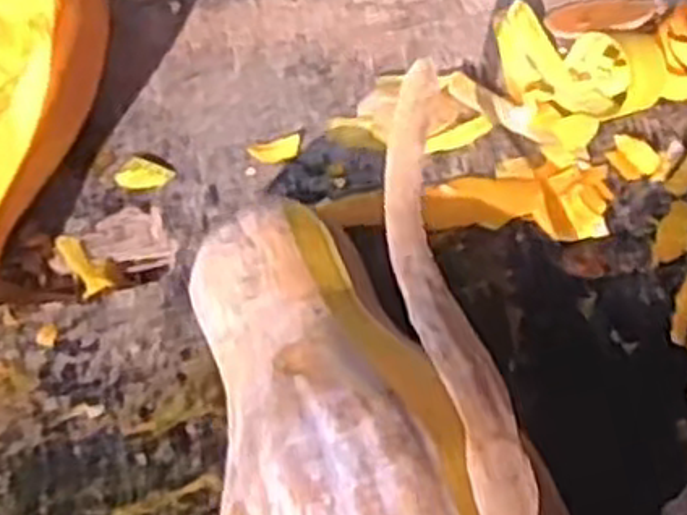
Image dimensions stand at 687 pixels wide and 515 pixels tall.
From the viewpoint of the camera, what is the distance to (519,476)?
45.1 centimetres

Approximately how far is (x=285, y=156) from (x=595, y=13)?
268 millimetres

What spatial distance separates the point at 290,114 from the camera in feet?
2.626

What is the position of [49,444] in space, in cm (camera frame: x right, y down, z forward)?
(-16.6, 10.6, 66.2)

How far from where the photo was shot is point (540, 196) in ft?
2.346

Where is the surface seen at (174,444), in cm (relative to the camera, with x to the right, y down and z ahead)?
(-9.5, 10.7, 65.0)

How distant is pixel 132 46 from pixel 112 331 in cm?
28.4

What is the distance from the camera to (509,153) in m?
0.748

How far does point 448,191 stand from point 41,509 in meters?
0.311

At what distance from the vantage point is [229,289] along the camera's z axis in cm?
59.9

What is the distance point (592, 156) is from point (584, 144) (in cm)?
1.2

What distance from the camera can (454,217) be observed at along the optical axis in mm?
715

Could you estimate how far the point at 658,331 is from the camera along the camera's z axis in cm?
64.7

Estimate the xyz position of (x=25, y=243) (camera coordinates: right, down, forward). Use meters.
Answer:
(-0.210, -0.012, 0.756)

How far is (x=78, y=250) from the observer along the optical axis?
752 mm

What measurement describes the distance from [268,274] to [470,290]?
0.152 metres

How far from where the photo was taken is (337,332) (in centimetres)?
55.4
